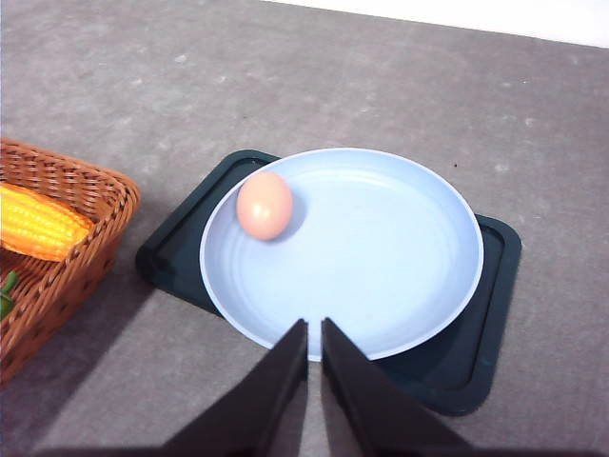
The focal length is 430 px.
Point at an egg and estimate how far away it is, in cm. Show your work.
Location: (265, 195)
Edge pixels: (264, 171), (264, 239)
Size in pixels = 239 - 171 = 68 px
Actual size ≈ 5.3 cm
Distance from the camera = focal length · actual size / size in pixels = 430 · 5.3 / 68 = 33.5 cm
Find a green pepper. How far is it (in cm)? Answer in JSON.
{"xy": [11, 276], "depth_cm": 29.2}
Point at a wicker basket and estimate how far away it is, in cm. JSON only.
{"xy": [51, 289], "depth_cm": 24.9}
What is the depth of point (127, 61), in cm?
54.9
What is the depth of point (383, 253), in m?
0.323
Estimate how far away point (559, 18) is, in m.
0.535
